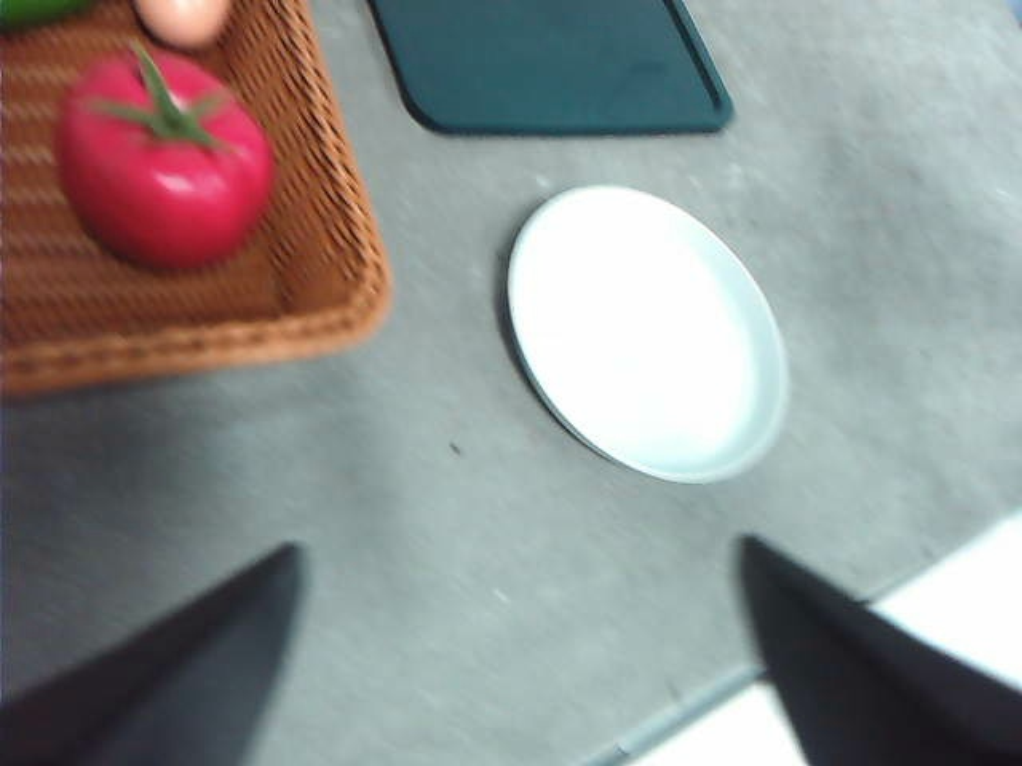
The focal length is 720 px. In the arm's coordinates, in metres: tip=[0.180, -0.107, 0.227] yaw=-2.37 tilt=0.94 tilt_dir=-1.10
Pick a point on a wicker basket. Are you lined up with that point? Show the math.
Wicker basket: at (344, 240)
Going straight down, the gripper lands at: (331, 701)
Gap right in the image ≈ -0.027 m
Gap up in the image ≈ 0.176 m
Image right, in the arm's axes = (cos(yaw), sin(yaw)) = (cos(-2.37), sin(-2.37)) = (-0.717, -0.697)
Image up, in the arm's axes = (-sin(yaw), cos(yaw)) = (0.697, -0.717)
Move = gap right * image right + gap up * image up = -0.027 * (-0.717, -0.697) + 0.176 * (0.697, -0.717) = (0.142, -0.107) m
Goal = tip + move = (0.180, -0.107) + (0.142, -0.107) = (0.322, -0.214) m
Distance to move = sqrt(0.142^2 + (-0.107)^2) = 0.178 m
Lined up (within 0.02 m)? 0.178 >= 0.02, so no
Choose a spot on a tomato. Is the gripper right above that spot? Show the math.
Tomato: at (162, 157)
Going straight down, the gripper lands at: (331, 701)
Gap right in the image ≈ -0.097 m
Gap up in the image ≈ 0.173 m
Image right, in the arm's axes = (cos(yaw), sin(yaw)) = (cos(-2.37), sin(-2.37)) = (-0.717, -0.697)
Image up, in the arm's axes = (-sin(yaw), cos(yaw)) = (0.697, -0.717)
Move = gap right * image right + gap up * image up = -0.097 * (-0.717, -0.697) + 0.173 * (0.697, -0.717) = (0.190, -0.056) m
Goal = tip + move = (0.180, -0.107) + (0.190, -0.056) = (0.370, -0.163) m
Distance to move = sqrt(0.190^2 + (-0.056)^2) = 0.198 m
Lined up (within 0.02 m)? 0.198 >= 0.02, so no
